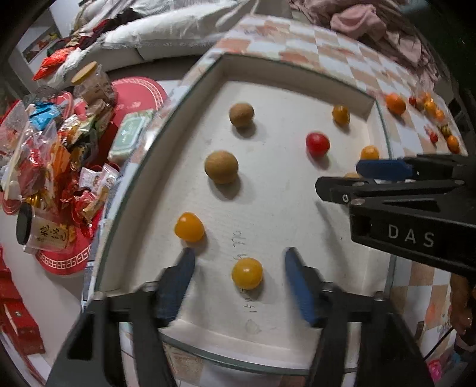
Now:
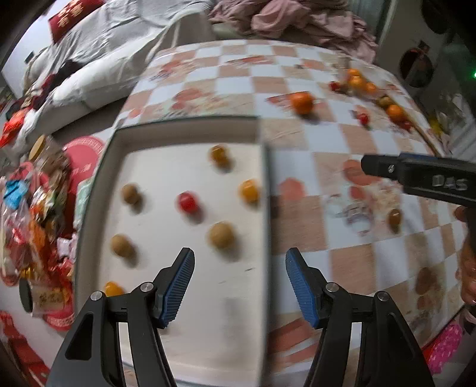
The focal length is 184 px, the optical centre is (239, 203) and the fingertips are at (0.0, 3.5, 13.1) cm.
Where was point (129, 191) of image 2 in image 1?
[244, 110]
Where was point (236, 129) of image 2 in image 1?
[351, 100]
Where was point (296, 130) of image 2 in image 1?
[390, 123]
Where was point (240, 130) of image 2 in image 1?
[353, 102]
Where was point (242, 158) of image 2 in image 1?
[356, 127]
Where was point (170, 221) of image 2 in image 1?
[291, 157]
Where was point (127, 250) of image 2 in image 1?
[233, 173]
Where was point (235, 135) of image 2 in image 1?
[348, 105]
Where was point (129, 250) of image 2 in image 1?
[235, 175]
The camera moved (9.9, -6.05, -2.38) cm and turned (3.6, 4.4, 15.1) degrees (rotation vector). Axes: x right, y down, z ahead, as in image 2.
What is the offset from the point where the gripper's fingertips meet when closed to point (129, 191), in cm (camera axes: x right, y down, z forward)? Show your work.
Match in image 1: (244, 110)
Lens distortion: too large to triangulate
Depth by eye ≈ 18.2 cm
Right of the camera ≈ -12.6 cm
Down from the camera ≈ -1.4 cm
Offset = (right, down, depth) − fingertips = (-12.6, -1.4, 18.2) − (0.0, 3.5, 13.1) = (-12.6, -4.9, 5.1) cm
Between the fingers? no
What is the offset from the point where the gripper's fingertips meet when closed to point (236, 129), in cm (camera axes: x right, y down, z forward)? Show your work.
Match in image 1: (351, 100)
Lens distortion: too large to triangulate
Depth by eye ≈ 22.3 cm
Right of the camera ≈ -0.4 cm
Down from the camera ≈ -9.5 cm
Offset = (right, down, depth) − fingertips = (-0.4, -9.5, 22.3) − (0.0, 3.5, 13.1) = (-0.4, -13.0, 9.2) cm
Between the fingers? no
